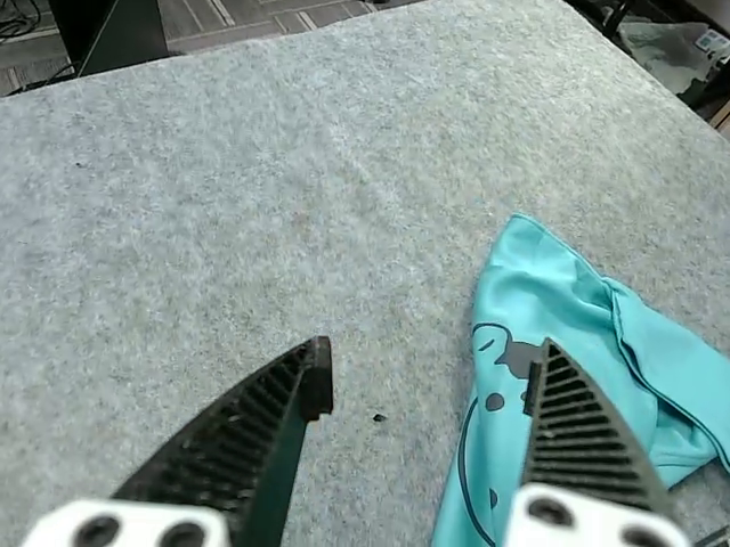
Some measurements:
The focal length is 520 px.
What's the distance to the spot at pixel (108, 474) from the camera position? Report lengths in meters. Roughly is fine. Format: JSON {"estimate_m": 0.25}
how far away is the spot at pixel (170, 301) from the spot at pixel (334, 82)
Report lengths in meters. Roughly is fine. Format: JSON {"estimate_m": 0.24}
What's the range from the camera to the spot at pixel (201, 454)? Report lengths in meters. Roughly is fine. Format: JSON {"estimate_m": 0.09}
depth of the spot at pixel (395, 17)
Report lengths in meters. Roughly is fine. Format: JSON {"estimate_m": 0.50}
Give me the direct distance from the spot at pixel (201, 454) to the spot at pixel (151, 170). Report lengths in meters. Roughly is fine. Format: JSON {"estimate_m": 0.32}
